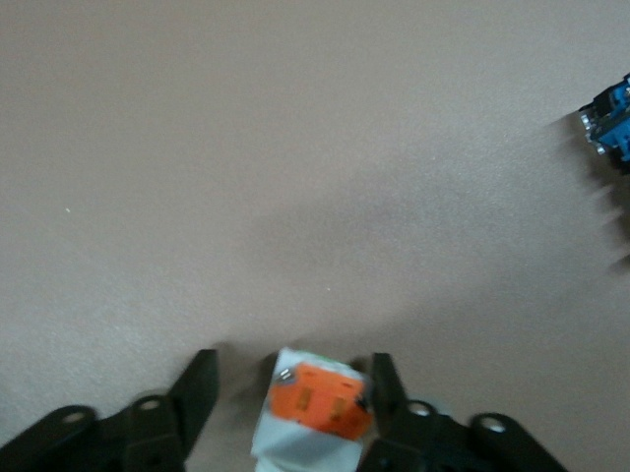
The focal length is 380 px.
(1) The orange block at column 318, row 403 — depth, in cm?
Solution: Approximately 12.8 centimeters
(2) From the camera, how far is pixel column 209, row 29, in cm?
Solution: Approximately 17.6 centimeters
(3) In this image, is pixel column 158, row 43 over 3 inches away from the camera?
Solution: Yep
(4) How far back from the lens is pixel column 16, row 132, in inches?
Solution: Approximately 6.4 inches
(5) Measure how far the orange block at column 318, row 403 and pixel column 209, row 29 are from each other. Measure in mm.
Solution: Approximately 168 millimeters
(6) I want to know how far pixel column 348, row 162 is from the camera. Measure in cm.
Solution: Approximately 17.1 centimeters
